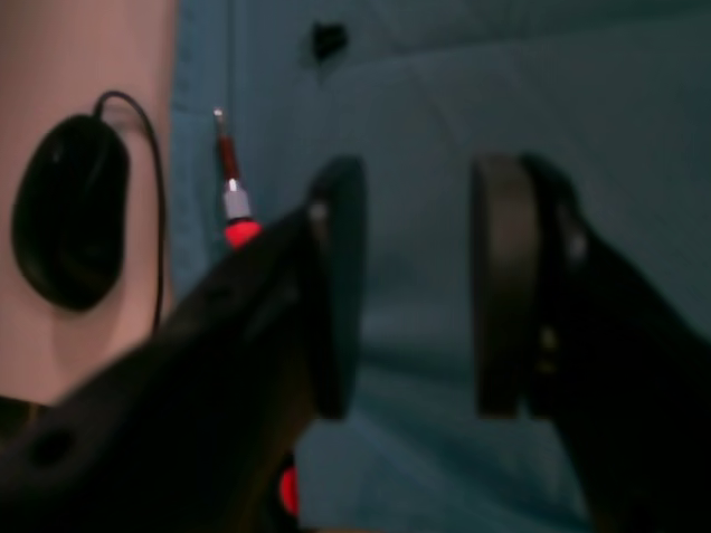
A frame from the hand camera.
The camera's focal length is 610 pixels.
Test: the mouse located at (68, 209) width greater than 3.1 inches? no
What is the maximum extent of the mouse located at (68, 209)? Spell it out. four inches
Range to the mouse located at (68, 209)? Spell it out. twelve inches
